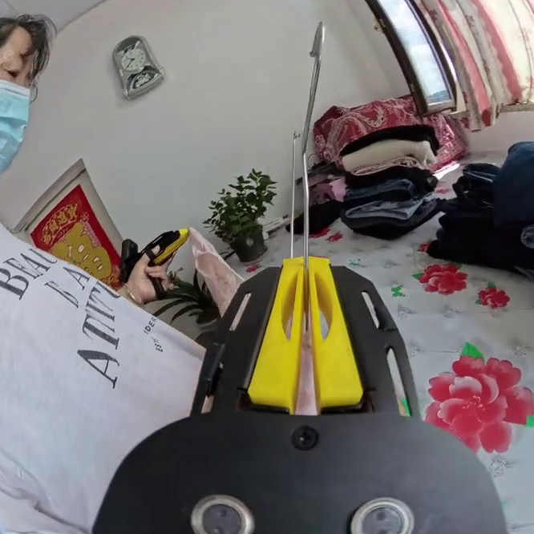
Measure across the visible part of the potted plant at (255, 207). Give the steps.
Actual size: about 39.0 cm
Edges: (223, 240), (274, 190)
Size in the image = sqrt((274 - 223)^2 + (240 - 190)^2) = 71 px
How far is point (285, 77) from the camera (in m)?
1.36
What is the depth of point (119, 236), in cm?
139.8
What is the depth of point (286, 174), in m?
1.60
